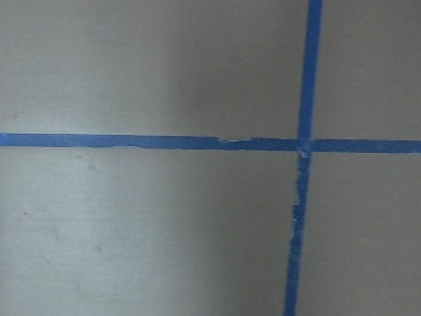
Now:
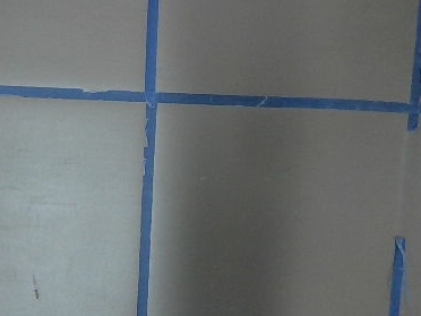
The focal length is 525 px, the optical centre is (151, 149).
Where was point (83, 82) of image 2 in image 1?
[218, 128]
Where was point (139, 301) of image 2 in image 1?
out of view
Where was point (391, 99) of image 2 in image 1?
out of view
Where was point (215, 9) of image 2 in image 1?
[389, 35]
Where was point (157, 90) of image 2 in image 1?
[313, 136]
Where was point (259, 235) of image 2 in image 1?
out of view
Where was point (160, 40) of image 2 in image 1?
[317, 75]
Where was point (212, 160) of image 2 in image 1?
[375, 220]
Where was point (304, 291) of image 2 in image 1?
out of view
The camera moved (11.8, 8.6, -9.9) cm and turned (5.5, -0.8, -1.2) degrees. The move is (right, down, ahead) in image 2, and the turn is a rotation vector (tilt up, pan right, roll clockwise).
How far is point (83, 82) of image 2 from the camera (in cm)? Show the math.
In image 1: (218, 128)
Lens distortion: small
Corrected for the turn = (218, 128) rotated by (-5.5, 0.8, 1.2) degrees = (225, 180)
Disparity in x = 225 - 83 = 142 px
Pixels from centre = 225 - 151 = 74 px
Depth = (focal length * move right - pixels from centre * move ahead) / disparity = (525 * 11.8 - 74 * (-9.9)) / 142 = (6195 - (-732.6)) / 142 = 6927.6 / 142 = 48.8 cm
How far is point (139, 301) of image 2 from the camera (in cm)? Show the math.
In image 1: out of view, so can't triangulate
Depth ~ 50.4 cm
